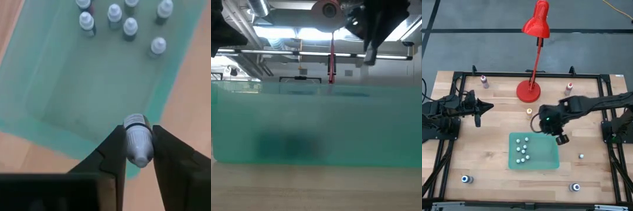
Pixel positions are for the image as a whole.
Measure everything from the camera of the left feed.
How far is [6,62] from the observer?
0.283 metres

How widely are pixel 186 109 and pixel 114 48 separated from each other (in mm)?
134

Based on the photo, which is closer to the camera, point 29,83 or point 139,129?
point 139,129

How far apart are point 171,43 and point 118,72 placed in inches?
3.35

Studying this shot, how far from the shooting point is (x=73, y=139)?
278 mm

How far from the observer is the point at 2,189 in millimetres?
37

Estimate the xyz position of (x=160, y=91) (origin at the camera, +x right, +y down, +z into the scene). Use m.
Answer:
(0.078, -0.020, 0.267)

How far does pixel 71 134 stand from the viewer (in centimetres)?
27.8

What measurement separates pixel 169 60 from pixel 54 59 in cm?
16.3

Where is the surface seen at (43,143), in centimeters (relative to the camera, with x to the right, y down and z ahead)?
(-8.9, 5.5, 28.1)

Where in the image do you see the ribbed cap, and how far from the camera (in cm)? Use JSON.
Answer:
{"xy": [139, 142], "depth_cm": 9.7}

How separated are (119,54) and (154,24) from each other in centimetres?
6.5

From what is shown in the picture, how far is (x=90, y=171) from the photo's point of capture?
0.196 ft

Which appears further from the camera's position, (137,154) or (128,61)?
(128,61)

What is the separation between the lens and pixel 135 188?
0.273m

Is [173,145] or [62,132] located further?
[62,132]

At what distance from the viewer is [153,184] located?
0.889ft

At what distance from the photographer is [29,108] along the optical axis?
0.281m
